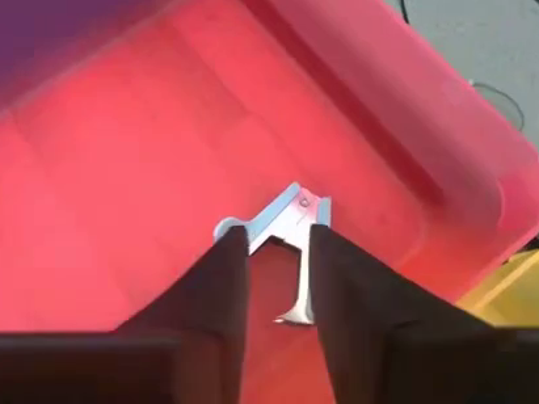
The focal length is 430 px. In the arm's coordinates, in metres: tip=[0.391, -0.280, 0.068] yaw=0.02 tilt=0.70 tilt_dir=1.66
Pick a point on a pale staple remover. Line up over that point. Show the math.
Pale staple remover: pixel (291, 227)
Where the gripper would land: (275, 272)
Gap right in the picture ~ 0.006 m
Gap up in the picture ~ 0.016 m
Picture right, in the arm's axes = (cos(yaw), sin(yaw)) = (cos(0.02), sin(0.02)) = (1.000, 0.020)
Picture up, in the arm's axes = (-sin(yaw), cos(yaw)) = (-0.020, 1.000)
Move = gap right * picture right + gap up * picture up = 0.006 * (1.000, 0.020) + 0.016 * (-0.020, 1.000) = (0.006, 0.016) m
Goal = tip + move = (0.391, -0.280) + (0.006, 0.016) = (0.397, -0.264) m
Length of the move = sqrt(0.006**2 + 0.016**2) = 0.017 m
Lined up before moving (within 0.02 m)? 0.017 < 0.02, so yes
